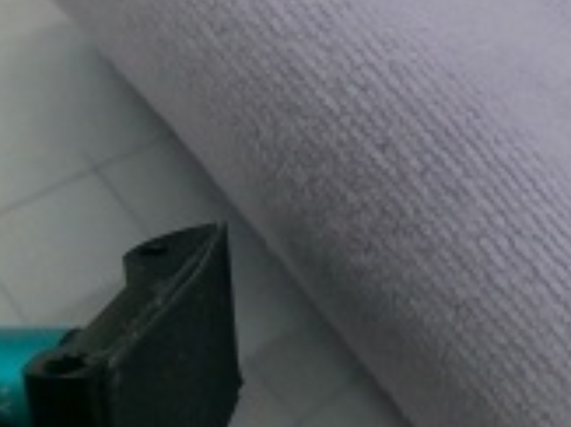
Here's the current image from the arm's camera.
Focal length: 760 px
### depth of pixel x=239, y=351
109 mm

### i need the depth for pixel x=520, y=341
75 mm

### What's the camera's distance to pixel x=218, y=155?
92 mm

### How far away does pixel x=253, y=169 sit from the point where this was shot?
88 mm

